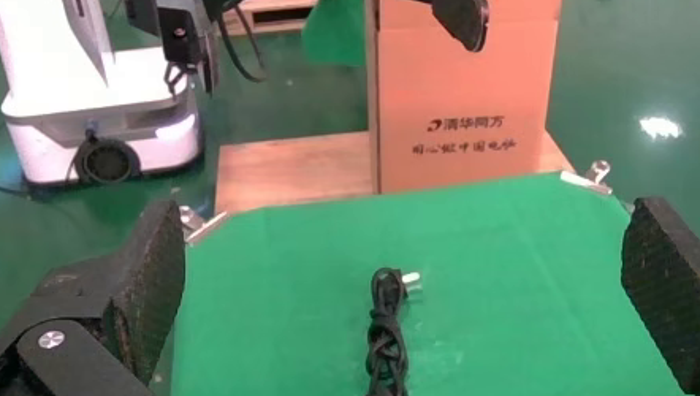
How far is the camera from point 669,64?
132.9 centimetres

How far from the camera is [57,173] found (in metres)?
1.048

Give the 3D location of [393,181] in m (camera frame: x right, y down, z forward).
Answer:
(0.057, -0.022, 0.901)

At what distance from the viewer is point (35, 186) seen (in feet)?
3.497

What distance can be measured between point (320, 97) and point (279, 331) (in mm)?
741

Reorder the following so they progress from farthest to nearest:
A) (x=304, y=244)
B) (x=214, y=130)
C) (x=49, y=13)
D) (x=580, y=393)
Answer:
(x=214, y=130) > (x=49, y=13) > (x=304, y=244) > (x=580, y=393)

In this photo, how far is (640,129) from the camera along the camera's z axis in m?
1.127

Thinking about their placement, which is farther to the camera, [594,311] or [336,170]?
[336,170]

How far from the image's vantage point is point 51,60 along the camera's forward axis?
98.5cm

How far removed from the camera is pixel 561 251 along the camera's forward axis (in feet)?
2.342

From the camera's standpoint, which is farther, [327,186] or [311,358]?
[327,186]

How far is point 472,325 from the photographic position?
24.85 inches

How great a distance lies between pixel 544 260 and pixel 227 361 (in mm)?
329

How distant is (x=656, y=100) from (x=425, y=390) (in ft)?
2.828

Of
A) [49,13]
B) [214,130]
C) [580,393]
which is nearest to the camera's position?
[580,393]

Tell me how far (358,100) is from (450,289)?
682 mm

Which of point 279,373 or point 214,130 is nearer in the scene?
point 279,373

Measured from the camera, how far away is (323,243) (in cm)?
73.5

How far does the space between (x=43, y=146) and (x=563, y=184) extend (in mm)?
737

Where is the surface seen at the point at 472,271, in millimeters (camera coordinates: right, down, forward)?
(123, 73, 690)

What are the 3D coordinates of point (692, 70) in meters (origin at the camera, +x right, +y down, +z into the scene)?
(0.656, -0.244, 1.298)

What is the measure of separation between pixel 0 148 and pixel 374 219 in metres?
0.739

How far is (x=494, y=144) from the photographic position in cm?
88.6
